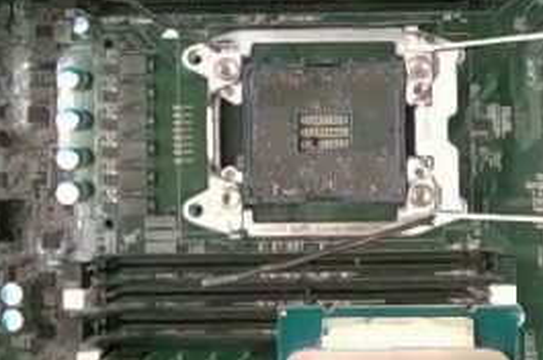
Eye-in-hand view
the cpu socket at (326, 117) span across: 0.087 meters
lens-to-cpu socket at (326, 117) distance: 0.297 meters
